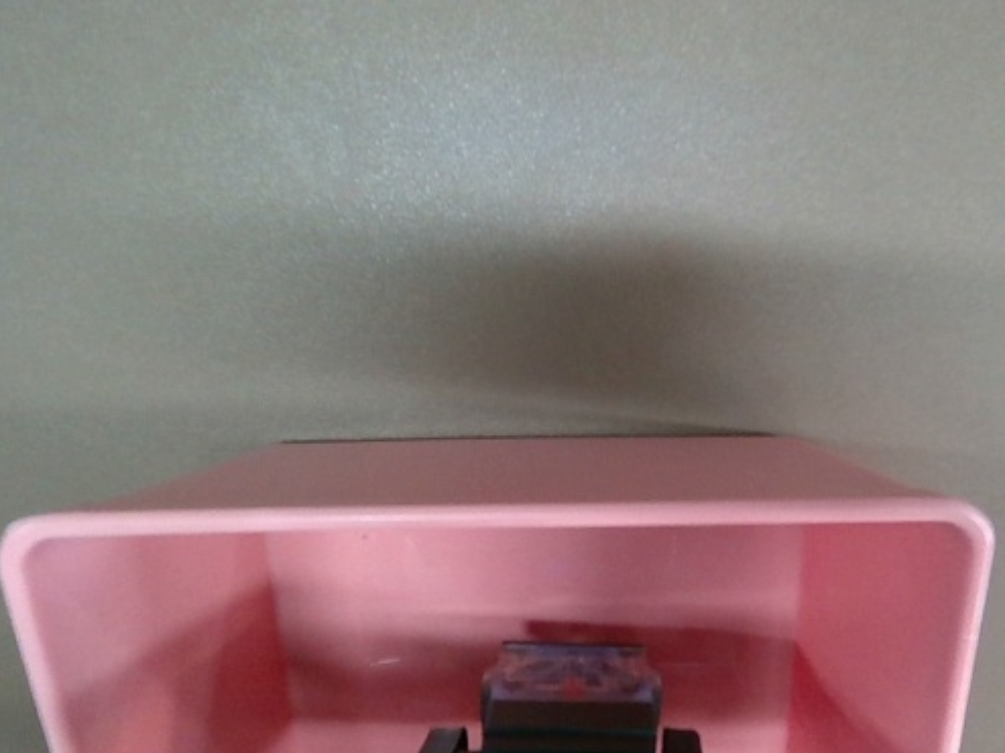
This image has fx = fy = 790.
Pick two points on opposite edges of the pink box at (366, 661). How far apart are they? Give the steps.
True size ≈ 14.3 cm
Edge pixels: (27, 669), (973, 648)
Size in pixels = √((973 - 27)² + (669 - 648)²) = 946 px
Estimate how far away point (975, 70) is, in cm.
16.3
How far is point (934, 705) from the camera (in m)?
0.133
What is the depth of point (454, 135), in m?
0.162
